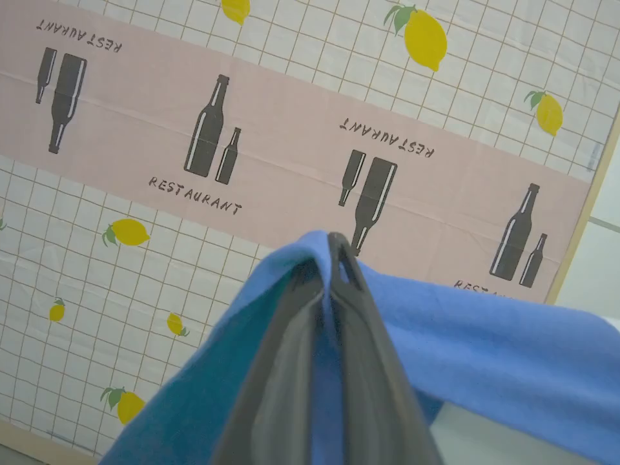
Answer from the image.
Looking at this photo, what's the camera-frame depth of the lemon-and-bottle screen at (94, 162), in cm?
62.1
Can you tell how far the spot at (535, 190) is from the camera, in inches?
22.4
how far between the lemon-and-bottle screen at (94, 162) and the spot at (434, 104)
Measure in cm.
66.3
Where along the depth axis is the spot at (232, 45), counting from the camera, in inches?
22.2
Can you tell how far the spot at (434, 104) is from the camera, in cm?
55.6
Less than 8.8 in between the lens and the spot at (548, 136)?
No.
